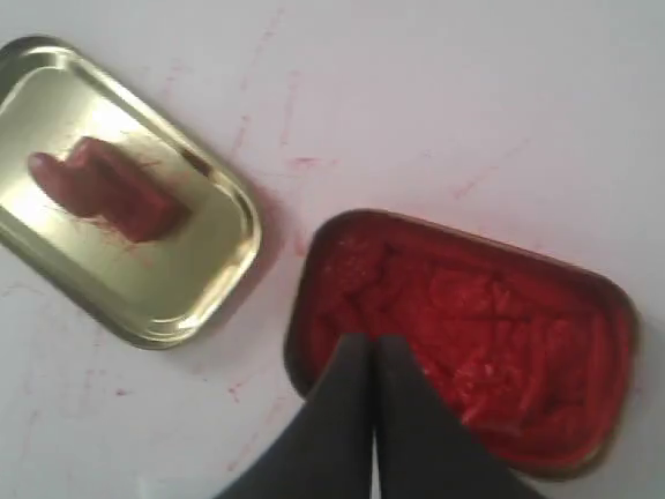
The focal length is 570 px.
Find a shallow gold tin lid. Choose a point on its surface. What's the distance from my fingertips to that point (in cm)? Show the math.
Where the fingertips would meet: pixel (364, 403), depth ~ 12.0 cm
Shallow gold tin lid: pixel (155, 291), depth ~ 25.0 cm
Ahead = object depth - fingertip depth = 25.0 - 12.0 = 13.0 cm
Right of the fingertips ~ -9.2 cm
Down from the fingertips ~ -1.5 cm
Total distance = sqrt(ahead**2 + right**2 + down**2) = sqrt(13.0**2 + (-9.2)**2 + (-1.5)**2) = 16.0 cm
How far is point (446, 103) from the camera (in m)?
0.243
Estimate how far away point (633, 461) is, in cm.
23.8
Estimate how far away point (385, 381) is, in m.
0.101
